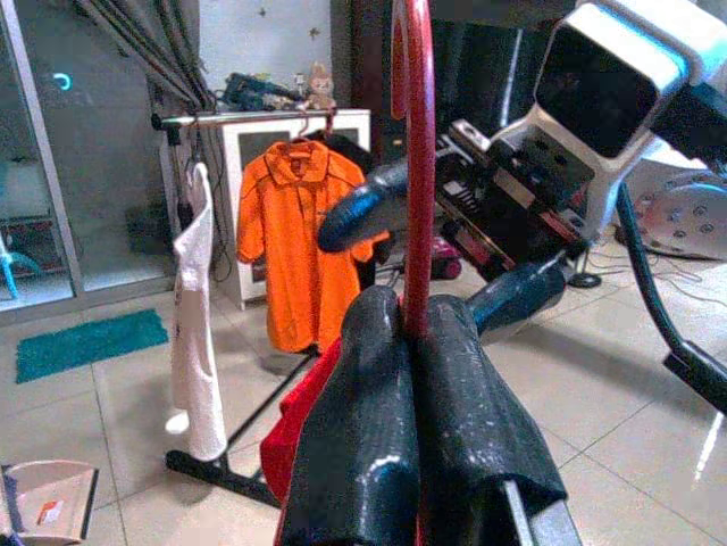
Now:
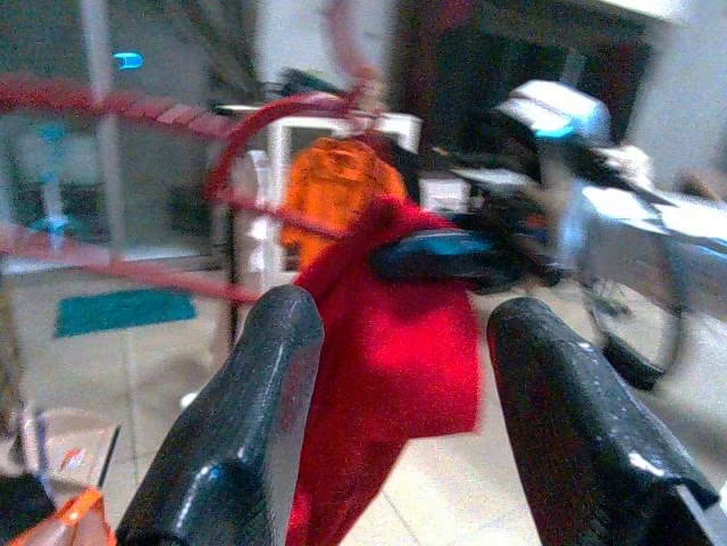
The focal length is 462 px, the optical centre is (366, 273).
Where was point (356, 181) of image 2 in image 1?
[318, 182]
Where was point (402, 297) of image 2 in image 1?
moved
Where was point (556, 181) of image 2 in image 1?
moved
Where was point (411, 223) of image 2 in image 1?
moved
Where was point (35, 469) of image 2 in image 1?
[6, 531]
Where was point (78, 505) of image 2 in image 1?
out of view
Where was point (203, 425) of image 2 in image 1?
on the gripper
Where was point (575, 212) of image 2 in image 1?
moved
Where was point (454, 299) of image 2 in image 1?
moved
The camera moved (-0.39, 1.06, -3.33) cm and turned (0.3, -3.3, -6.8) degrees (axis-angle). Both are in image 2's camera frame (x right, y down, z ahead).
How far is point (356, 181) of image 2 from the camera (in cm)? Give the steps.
Match in image 1: (318, 182)
Lens distortion: small
Without the rotation = (318, 182) rotated by (-0.3, 3.3, 6.8) degrees = (356, 181)
Shift in x = 356 − 356 = 0 px, too small to triangulate
Depth by eye ≈ 128.7 cm
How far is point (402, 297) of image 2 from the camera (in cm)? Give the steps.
Match in image 1: it moved, so can't triangulate
Depth by eye ≈ 25.1 cm
